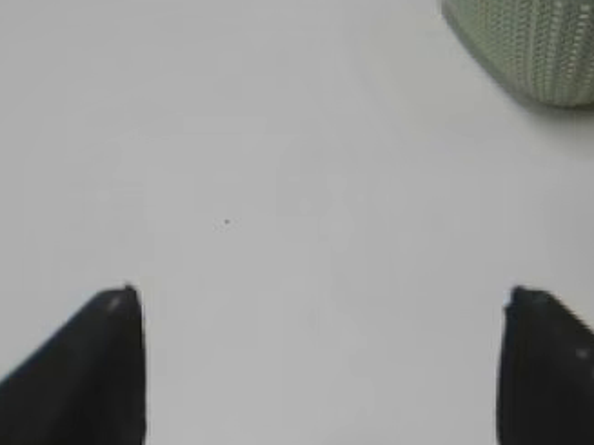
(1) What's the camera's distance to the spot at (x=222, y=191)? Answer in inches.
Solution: 17.0 in.
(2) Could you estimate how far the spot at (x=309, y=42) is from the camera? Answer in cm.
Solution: 49.7 cm.
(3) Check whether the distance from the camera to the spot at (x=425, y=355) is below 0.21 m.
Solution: No.
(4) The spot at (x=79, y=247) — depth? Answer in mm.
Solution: 417 mm.
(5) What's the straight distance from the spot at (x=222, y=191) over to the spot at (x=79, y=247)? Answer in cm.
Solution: 7.1 cm.
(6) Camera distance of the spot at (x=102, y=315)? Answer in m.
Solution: 0.110 m.
